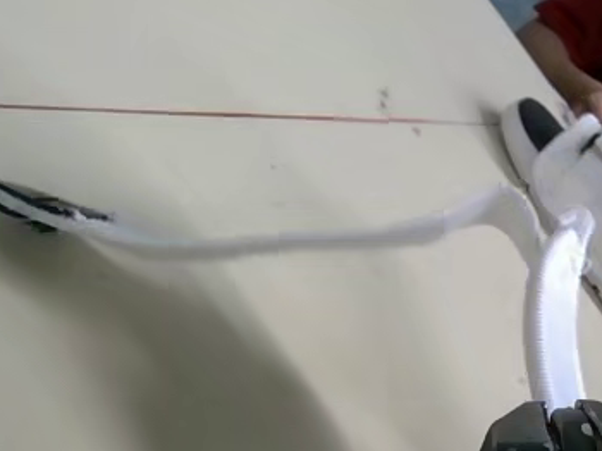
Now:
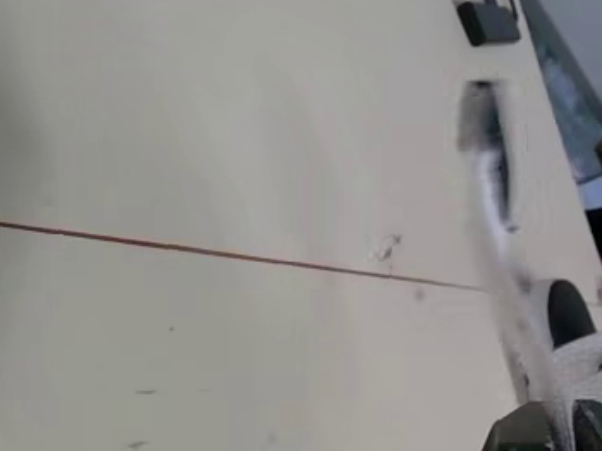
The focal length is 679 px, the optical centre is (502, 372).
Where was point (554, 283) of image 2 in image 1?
[520, 102]
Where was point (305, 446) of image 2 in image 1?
[383, 236]
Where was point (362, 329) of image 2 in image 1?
[386, 158]
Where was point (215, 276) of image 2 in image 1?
[276, 130]
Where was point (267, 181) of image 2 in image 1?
[277, 62]
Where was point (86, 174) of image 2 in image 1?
[171, 74]
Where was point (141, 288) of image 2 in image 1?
[237, 142]
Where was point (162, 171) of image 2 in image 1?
[211, 65]
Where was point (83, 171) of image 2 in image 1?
[168, 72]
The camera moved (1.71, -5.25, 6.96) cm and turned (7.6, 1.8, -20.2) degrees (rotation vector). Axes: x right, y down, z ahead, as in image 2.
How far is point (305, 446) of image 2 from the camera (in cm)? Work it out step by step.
In image 1: (383, 236)
Lens distortion: small
With the camera's turn undone = (383, 236) rotated by (-7.6, -1.8, 20.2) degrees = (402, 290)
Parallax in y = 290 − 446 = -156 px
Pixels from centre = 290 − 372 = -82 px
Depth = (focal length × move down − pixels from centre × move ahead) / parallax = (679 × (-5.25) − (-82) × 6.96) / (-156) = (-3564.75 − (-570.72)) / (-156) = -2994.03 / (-156) = 19.2 cm
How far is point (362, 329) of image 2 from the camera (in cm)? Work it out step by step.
In image 1: (386, 158)
Lens distortion: small
With the camera's turn undone = (386, 158) rotated by (-7.6, -1.8, 20.2) degrees = (432, 222)
Parallax in y = 222 − 329 = -107 px
Pixels from centre = 222 − 372 = -150 px
Depth = (focal length × move down − pixels from centre × move ahead) / parallax = (679 × (-5.25) − (-150) × 6.96) / (-107) = (-3564.75 − (-1044)) / (-107) = -2520.75 / (-107) = 23.6 cm
